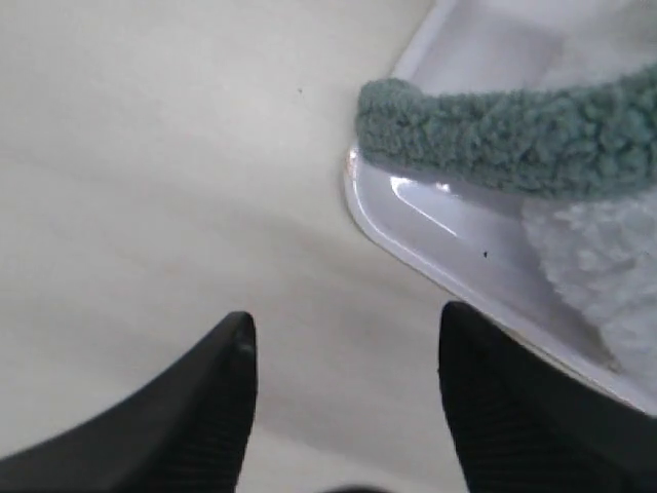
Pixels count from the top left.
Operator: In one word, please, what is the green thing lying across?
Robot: Tray
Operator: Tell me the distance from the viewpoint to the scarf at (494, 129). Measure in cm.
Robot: about 12.2 cm
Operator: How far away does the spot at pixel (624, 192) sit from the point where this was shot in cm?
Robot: about 11.2 cm
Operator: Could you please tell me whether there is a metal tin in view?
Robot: No, there is no metal tin in view.
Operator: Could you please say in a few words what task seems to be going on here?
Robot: Picking up or placing a fuzzy item
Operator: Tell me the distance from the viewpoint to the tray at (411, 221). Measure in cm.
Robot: about 21.1 cm
